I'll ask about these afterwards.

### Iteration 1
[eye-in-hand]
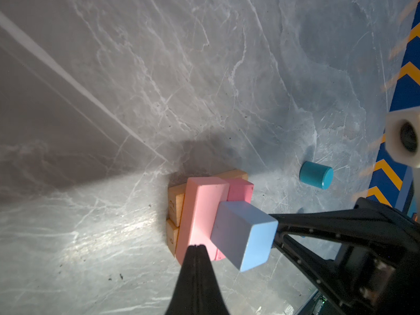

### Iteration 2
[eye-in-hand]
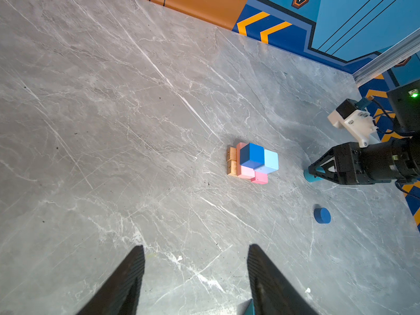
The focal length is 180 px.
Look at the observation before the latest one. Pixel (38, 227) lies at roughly 3.6 in from the camera.
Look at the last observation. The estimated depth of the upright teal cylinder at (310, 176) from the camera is 16.5 in.
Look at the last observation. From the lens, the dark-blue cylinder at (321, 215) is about 15.4 in away.
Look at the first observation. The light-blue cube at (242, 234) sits 4.4 in from the camera.
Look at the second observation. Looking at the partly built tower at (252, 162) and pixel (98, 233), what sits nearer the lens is pixel (98, 233).
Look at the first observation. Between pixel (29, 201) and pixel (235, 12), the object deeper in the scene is pixel (235, 12).
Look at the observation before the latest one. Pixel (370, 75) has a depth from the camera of 13.5 in.
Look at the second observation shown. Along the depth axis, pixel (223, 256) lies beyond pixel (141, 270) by 7.9 in.
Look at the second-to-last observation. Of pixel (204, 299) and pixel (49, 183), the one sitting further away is pixel (49, 183).
